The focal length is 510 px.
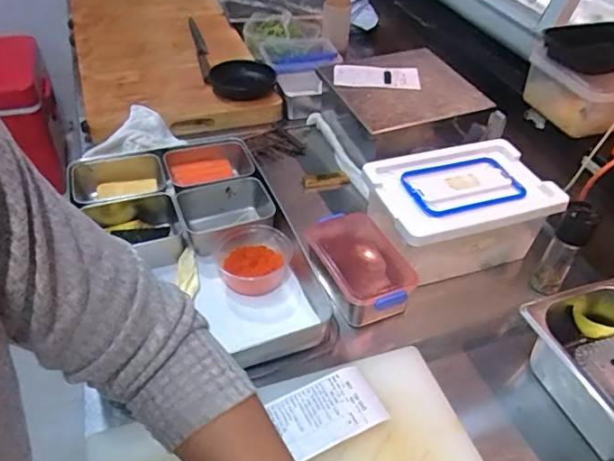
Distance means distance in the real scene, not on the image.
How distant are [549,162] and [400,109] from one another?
267mm

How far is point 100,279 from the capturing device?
0.334 metres

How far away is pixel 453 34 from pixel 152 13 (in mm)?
832

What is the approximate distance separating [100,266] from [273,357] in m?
0.329

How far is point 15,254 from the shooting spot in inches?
11.16

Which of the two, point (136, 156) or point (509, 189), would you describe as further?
point (136, 156)

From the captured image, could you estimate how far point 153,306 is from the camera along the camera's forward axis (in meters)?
0.365

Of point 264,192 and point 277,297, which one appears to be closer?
point 277,297

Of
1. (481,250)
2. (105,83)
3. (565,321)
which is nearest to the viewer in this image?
(565,321)

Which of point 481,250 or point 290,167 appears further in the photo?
point 290,167

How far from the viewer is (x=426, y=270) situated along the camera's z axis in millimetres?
737

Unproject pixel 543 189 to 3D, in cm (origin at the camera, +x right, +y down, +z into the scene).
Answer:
(34.9, -5.9, 75.4)

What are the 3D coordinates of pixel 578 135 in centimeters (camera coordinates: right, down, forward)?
(43.3, -15.0, 81.8)

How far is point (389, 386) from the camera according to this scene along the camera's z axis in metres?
0.593

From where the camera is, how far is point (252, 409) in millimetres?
377

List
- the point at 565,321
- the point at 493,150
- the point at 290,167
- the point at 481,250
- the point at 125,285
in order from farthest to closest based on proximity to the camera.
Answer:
the point at 290,167
the point at 493,150
the point at 481,250
the point at 565,321
the point at 125,285

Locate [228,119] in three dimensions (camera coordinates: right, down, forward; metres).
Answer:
(-0.156, -0.220, 1.035)

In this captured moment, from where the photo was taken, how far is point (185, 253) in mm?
747

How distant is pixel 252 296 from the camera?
70.3cm

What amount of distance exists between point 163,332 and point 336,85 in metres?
0.695

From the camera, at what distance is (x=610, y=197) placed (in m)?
0.753

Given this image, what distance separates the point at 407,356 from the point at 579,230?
291 millimetres

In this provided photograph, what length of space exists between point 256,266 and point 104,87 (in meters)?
0.600
